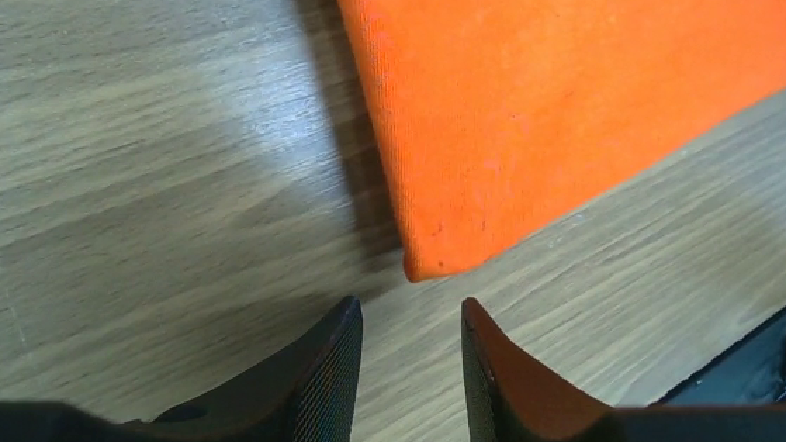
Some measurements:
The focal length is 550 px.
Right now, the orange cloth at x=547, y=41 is 79 mm from the gripper tips.
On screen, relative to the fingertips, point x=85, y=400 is lower.
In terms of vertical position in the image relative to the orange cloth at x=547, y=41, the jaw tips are further down.
